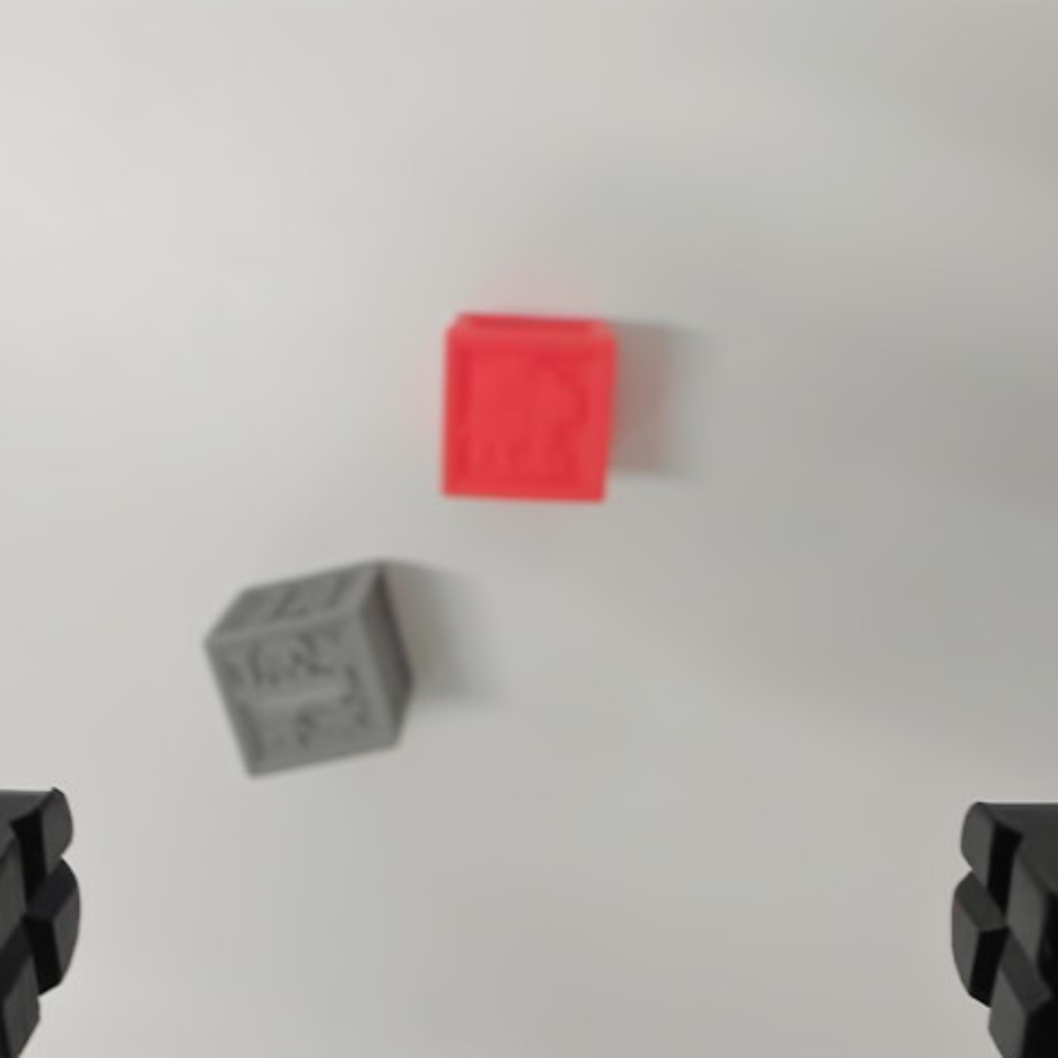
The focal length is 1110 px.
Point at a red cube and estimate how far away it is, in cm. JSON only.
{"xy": [527, 380], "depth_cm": 35.4}
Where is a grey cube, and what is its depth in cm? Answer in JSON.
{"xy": [307, 655], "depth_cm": 38.0}
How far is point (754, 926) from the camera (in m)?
0.468
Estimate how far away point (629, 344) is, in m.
0.401
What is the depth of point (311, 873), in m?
0.463
